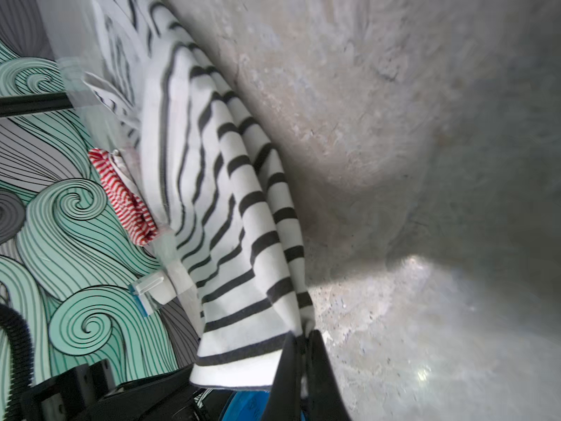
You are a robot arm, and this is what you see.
please estimate depth for point 501,392
A rough figure will do.
=> approximately 8 centimetres
I'm checking: point 418,251 further than 6 centimetres from the camera?
=> yes
From this vantage point, how far off is point 81,242? A rough figure will do.
=> approximately 67 centimetres
am i right that point 187,381 is further from camera than point 347,242
=> yes
Is point 327,251 less than 20 centimetres away from where the picture was taken?
=> yes
What's the z-distance of point 525,68 from the camera? A rough figure will do.
=> approximately 5 centimetres
